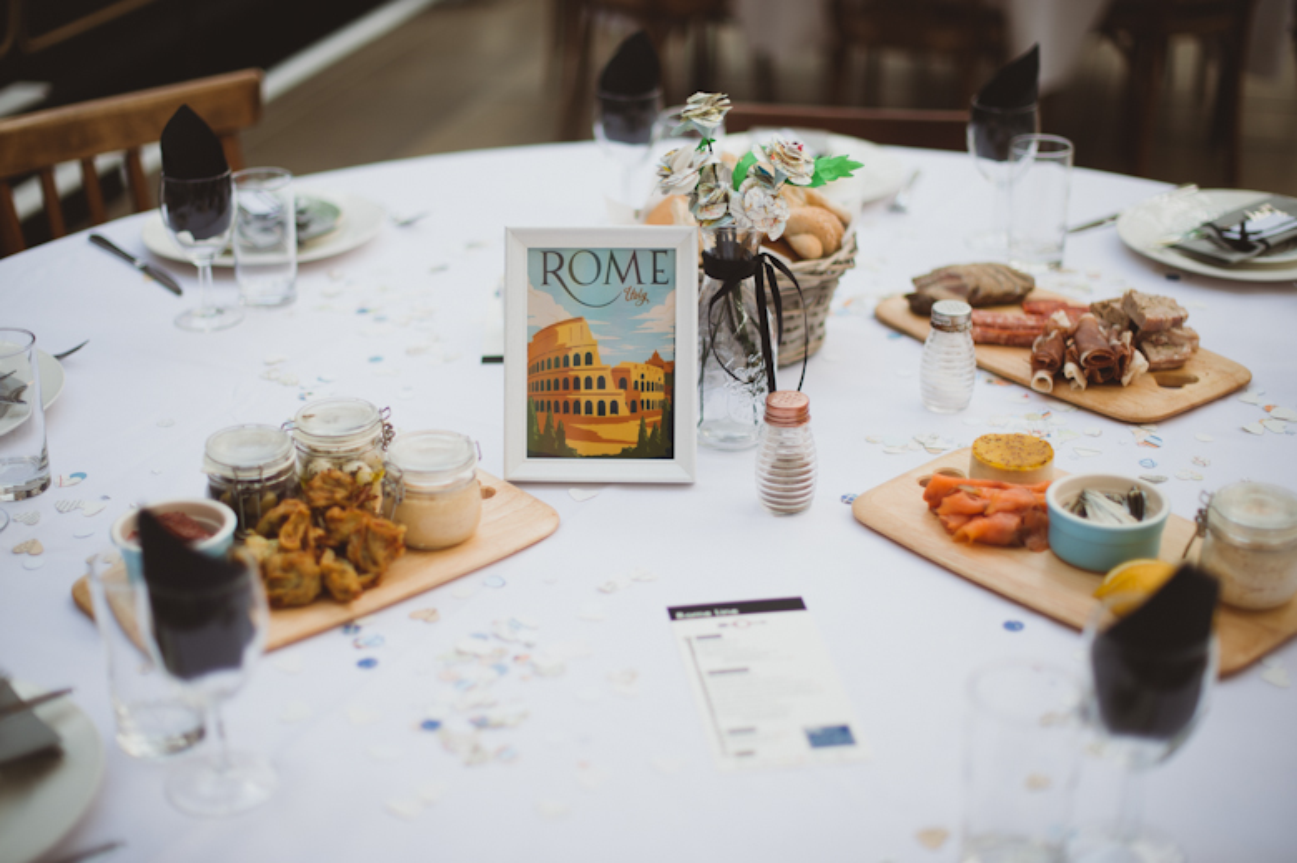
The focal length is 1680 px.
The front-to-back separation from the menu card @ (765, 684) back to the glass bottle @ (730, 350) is 0.9 ft.
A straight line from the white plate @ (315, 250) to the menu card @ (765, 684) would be 3.0 ft long.
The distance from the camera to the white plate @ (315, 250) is 6.1 ft.
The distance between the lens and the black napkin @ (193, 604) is 3.3 ft.
